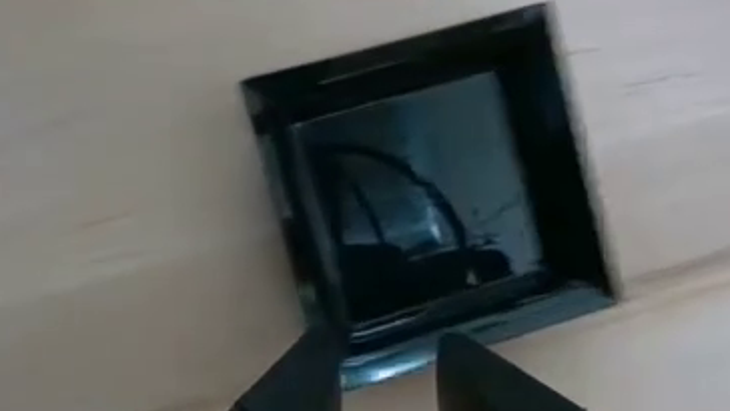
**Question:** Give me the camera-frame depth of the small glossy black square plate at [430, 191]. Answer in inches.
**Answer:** 5.5in

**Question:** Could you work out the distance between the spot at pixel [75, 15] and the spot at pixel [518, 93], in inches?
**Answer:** 3.6in

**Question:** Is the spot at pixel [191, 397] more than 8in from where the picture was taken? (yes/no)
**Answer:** No

